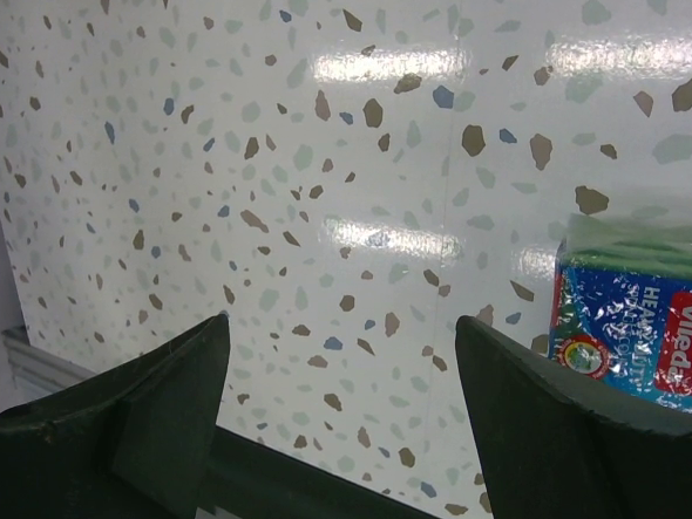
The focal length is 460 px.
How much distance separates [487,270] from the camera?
12.09 inches

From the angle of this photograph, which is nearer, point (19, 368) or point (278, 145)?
point (278, 145)

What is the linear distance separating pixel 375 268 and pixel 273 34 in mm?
186

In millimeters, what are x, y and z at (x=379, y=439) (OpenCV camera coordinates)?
(29, 154, 390)

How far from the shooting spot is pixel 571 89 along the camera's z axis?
257 mm

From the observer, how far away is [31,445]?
5.5 cm

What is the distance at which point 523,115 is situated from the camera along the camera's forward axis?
0.272 meters

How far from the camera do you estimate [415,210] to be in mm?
320

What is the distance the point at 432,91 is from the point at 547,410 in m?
0.252

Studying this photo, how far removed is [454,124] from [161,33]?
264 millimetres

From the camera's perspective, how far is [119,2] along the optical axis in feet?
1.315

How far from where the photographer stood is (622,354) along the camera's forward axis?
8.64 inches

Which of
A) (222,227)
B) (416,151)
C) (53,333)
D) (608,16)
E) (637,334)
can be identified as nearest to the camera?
(637,334)

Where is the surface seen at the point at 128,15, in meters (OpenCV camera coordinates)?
(-0.188, -0.211, 0.400)

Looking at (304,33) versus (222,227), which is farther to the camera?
(222,227)

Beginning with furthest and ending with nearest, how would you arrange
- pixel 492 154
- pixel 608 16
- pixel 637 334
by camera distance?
pixel 492 154 > pixel 608 16 > pixel 637 334

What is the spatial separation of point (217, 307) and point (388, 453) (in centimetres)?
20.7

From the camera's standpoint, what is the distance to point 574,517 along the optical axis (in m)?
0.072

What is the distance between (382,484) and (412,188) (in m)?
0.262

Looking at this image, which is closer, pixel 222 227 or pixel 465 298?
pixel 465 298

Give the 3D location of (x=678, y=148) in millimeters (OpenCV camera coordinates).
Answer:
(174, -58, 241)

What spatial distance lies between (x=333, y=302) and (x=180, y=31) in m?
0.254

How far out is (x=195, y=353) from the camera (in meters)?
0.113
